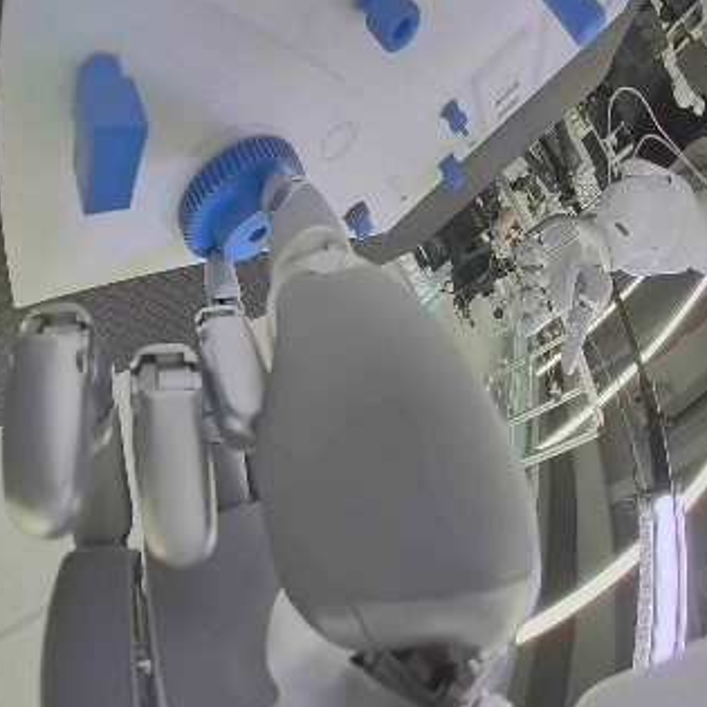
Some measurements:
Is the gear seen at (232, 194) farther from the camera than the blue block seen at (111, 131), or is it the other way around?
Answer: the gear
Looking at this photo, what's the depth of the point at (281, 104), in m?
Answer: ~0.096m
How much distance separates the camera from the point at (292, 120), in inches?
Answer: ~4.2in
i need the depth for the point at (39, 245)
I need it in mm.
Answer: ~66mm
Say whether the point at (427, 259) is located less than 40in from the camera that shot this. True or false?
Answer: false
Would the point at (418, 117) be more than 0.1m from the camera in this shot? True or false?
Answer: true
